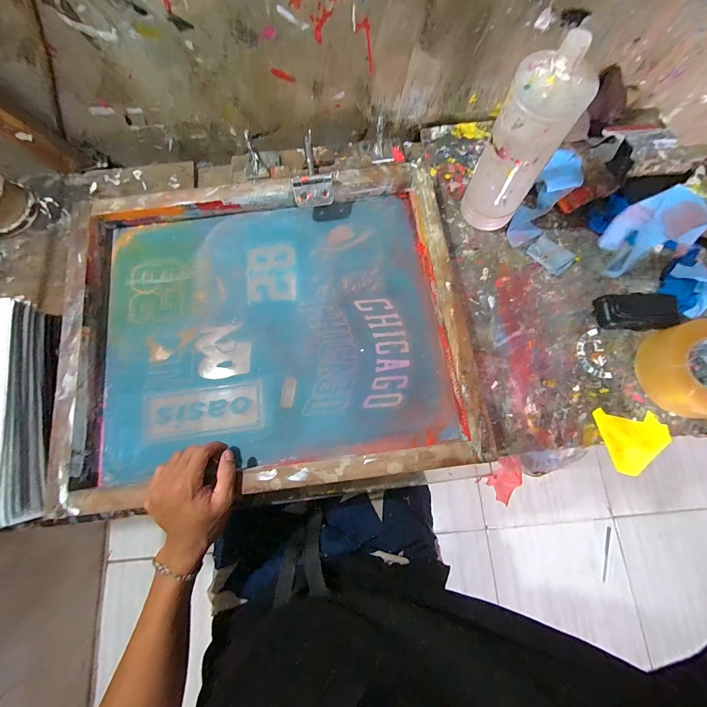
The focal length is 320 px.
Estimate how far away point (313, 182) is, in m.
0.473
